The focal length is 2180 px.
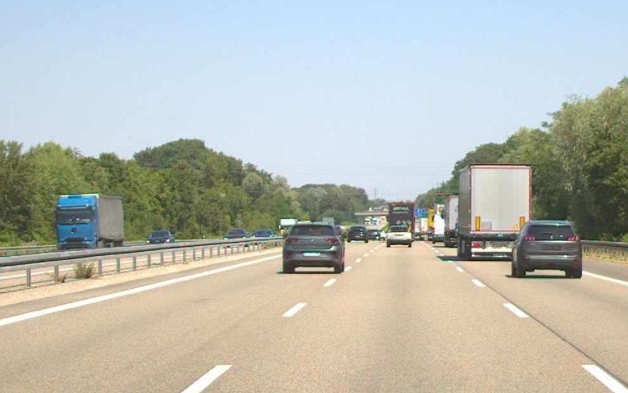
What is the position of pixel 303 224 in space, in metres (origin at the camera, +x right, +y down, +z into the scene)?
(-0.30, 0.80, 63.43)

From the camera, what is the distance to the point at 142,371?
21607 mm

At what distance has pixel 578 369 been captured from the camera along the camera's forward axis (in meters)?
22.1

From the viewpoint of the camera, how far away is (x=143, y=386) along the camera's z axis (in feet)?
64.9

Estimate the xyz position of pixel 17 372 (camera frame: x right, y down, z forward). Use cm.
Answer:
(-287, 169, 2127)

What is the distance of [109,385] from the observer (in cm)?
1959

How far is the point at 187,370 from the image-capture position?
21749 mm

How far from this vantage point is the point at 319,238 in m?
63.3

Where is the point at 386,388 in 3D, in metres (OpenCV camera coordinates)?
(0.65, 1.71, 19.56)

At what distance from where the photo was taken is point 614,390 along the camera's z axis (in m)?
19.4

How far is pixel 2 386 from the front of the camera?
773 inches

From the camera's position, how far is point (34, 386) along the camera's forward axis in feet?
64.6
